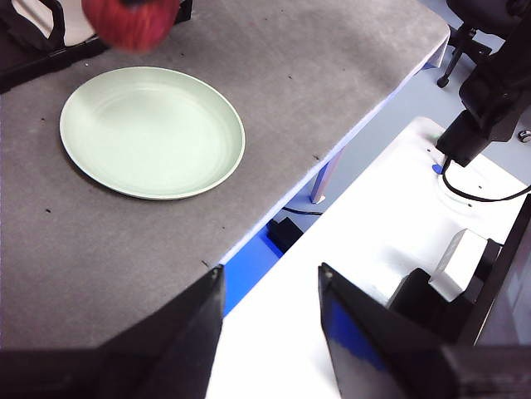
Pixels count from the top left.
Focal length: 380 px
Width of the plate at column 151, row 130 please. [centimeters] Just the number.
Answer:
19.6
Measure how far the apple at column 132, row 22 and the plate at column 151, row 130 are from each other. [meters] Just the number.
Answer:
0.138
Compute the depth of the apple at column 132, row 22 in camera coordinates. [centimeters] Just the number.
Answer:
32.8
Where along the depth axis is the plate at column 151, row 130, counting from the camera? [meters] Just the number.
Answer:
0.444
